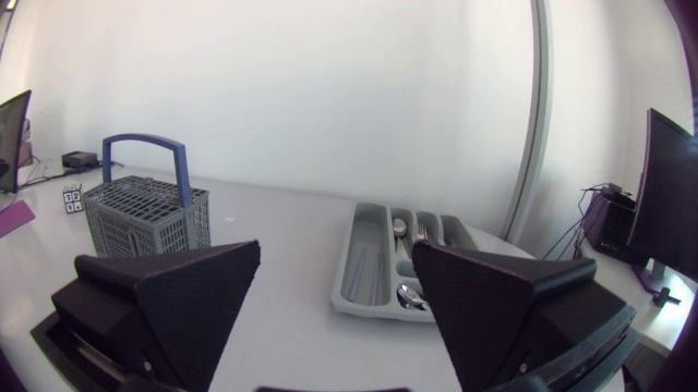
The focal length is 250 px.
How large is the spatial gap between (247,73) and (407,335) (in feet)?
2.692

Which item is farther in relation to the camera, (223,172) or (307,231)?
(223,172)

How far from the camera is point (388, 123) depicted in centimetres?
76.5

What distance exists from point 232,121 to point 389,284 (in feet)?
2.302

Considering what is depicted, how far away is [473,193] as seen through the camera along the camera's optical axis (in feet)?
2.708

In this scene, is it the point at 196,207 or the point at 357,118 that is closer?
the point at 196,207

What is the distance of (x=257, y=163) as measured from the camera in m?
0.801

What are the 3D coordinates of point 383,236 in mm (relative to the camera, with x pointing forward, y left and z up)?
(522, -96, -115)

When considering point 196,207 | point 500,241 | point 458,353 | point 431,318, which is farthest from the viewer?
point 500,241

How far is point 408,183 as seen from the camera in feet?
2.680

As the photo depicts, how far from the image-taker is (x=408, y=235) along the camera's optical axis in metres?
0.556

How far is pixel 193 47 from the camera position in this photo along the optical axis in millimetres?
685

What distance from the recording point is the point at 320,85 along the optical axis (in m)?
0.734

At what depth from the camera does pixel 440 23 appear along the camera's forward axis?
663 millimetres

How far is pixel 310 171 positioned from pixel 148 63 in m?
0.812

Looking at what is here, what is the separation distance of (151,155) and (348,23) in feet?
2.931

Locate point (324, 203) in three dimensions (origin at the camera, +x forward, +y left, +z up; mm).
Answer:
(741, 44, -58)

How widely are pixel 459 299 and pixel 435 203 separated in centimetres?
83.7

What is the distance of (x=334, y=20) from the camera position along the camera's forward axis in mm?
672

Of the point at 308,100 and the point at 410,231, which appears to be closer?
the point at 410,231

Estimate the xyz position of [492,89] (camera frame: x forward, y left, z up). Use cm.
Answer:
(72.1, -55.0, 33.7)

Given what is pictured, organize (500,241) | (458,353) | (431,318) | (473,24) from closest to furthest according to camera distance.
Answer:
(458,353) < (431,318) < (500,241) < (473,24)

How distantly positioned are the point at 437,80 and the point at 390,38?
0.204 m
